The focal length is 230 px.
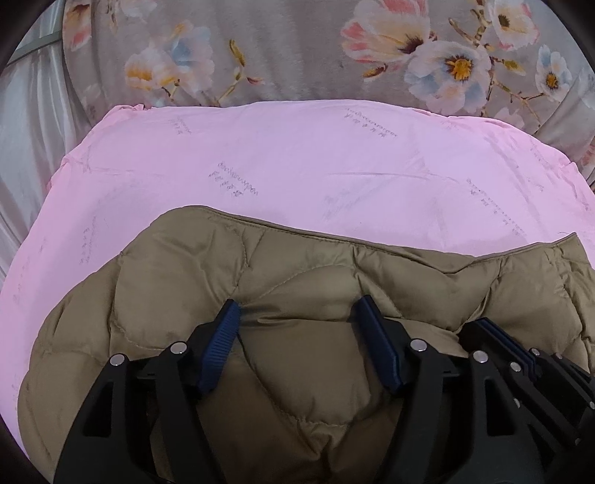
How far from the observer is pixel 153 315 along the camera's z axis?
0.097 metres

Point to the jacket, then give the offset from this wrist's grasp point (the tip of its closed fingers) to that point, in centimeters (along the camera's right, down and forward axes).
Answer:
(305, 268), offset (0.5, -2.0, -0.8)

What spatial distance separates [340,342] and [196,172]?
0.946 feet

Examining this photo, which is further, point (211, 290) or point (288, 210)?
point (288, 210)

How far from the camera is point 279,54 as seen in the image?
0.340 m

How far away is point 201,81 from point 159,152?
231mm

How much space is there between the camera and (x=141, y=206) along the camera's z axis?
246 mm

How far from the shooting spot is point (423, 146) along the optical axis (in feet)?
0.933

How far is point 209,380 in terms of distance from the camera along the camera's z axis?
2.69 inches

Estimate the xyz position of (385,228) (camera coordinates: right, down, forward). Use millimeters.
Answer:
(84, -12, 208)

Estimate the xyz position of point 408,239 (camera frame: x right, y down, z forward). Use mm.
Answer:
(104, -2, 197)

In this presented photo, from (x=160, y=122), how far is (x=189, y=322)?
0.449 metres

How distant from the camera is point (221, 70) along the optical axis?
372 millimetres

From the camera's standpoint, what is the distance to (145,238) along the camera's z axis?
0.123 metres

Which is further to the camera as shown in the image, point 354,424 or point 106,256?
point 106,256

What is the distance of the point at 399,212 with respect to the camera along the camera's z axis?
219 mm

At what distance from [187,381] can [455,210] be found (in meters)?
0.275

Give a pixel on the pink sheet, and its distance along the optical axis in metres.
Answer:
[298, 149], 0.300 metres

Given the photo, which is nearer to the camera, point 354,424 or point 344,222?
point 354,424
